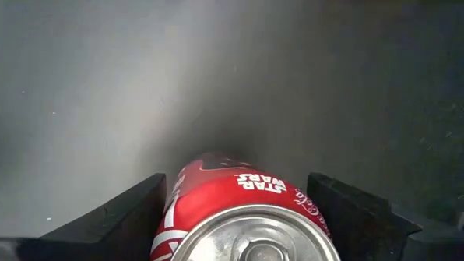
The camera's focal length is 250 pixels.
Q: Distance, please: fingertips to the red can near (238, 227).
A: 3.9 cm
